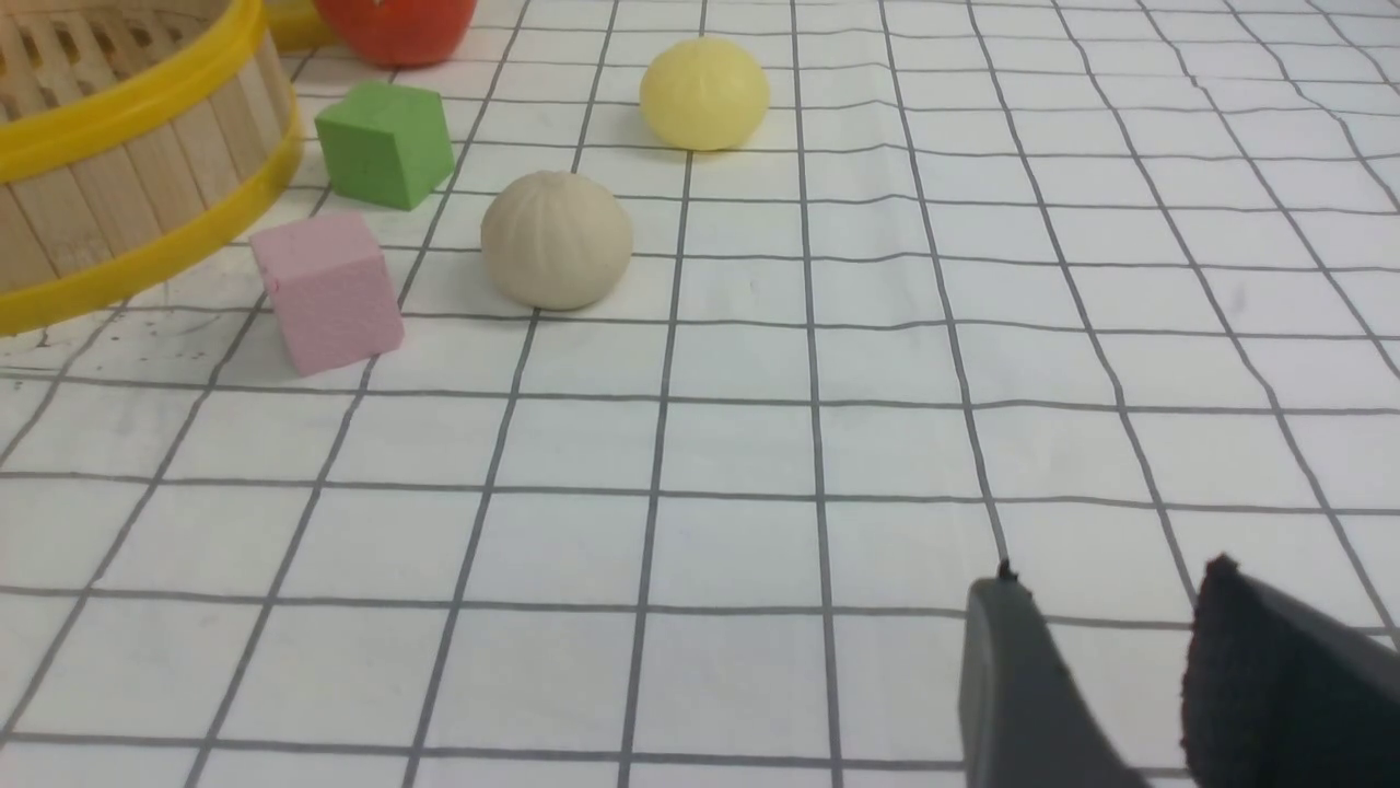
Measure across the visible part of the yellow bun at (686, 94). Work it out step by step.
Real span ~ 5.4 cm
Opposite edges: (640, 94), (769, 94)
Span in the image = 769 - 640 = 129 px
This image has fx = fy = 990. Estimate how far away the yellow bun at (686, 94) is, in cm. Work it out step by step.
Distance = focal length * real span / span in the image = 990 * 5.4 / 129 = 41.4 cm
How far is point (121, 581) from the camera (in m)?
0.264
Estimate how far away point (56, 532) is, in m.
0.276
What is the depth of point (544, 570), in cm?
26.8
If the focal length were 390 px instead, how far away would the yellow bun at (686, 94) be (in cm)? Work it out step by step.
Distance = focal length * real span / span in the image = 390 * 5.4 / 129 = 16.3 cm
